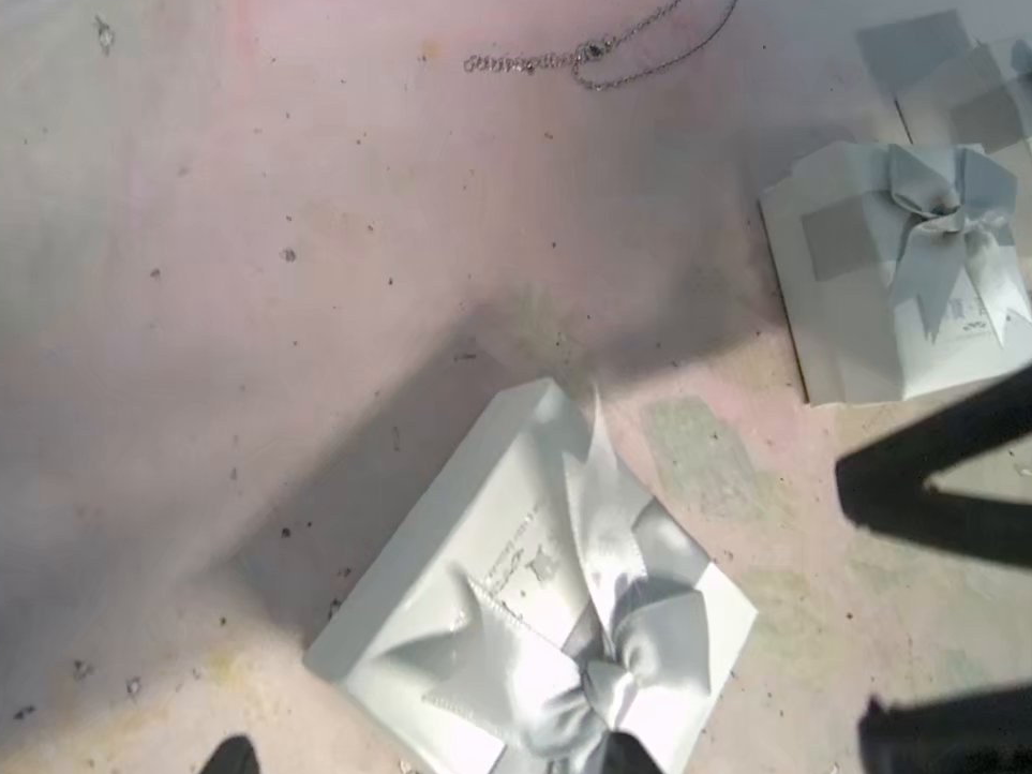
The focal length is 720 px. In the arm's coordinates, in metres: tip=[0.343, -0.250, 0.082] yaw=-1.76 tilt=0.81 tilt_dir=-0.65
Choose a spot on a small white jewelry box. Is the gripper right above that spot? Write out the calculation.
Small white jewelry box: at (458, 592)
Going straight down, the gripper lands at: (338, 688)
Error right in the picture ≈ 0.022 m
Error up in the picture ≈ 0.014 m
Picture right, in the arm's axes = (cos(yaw), sin(yaw)) = (cos(-1.76), sin(-1.76)) = (-0.188, -0.982)
Picture up, in the arm's axes = (-sin(yaw), cos(yaw)) = (0.982, -0.188)
Move = error right × picture right + error up × picture up = 0.022 × (-0.188, -0.982) + 0.014 × (0.982, -0.188) = (0.010, -0.024) m
New position = tip + move = (0.343, -0.250) + (0.010, -0.024) = (0.353, -0.274) m
Distance to move = √(0.010² + (-0.024)²) = 0.026 m
Lined up (within 0.02 m)? 0.026 ≥ 0.02, so no
